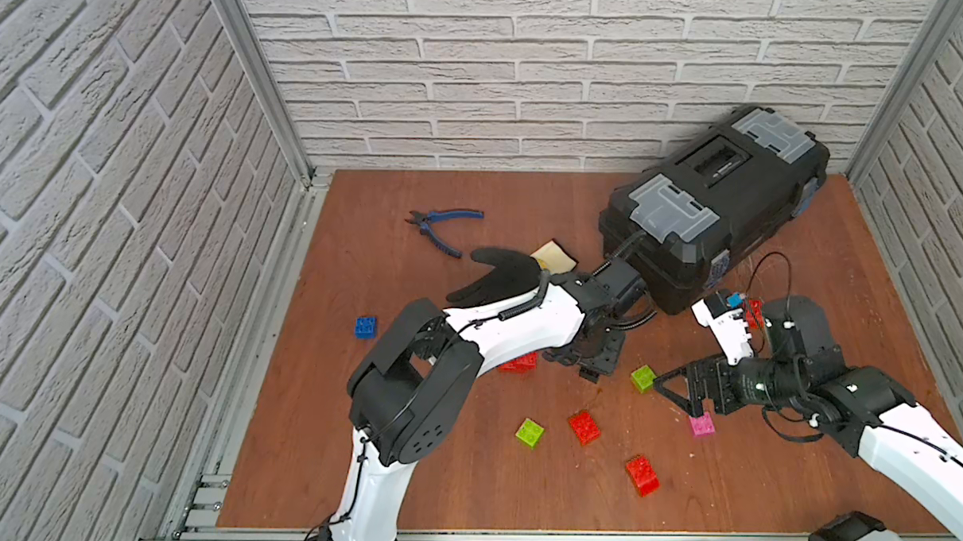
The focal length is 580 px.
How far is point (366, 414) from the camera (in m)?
0.53
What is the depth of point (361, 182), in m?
1.22
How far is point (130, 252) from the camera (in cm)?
74.9
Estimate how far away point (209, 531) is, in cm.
81.9
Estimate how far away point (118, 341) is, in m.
0.73
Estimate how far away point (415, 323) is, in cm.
53.8
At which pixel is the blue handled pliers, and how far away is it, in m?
(425, 222), 1.125 m
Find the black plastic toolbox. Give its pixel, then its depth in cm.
(743, 172), 99.8 cm
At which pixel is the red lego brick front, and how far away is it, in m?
(643, 475), 0.832 m
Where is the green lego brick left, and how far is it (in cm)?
(529, 432), 86.8 cm
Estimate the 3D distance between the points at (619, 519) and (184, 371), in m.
0.68
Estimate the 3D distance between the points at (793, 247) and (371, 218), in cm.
83.1
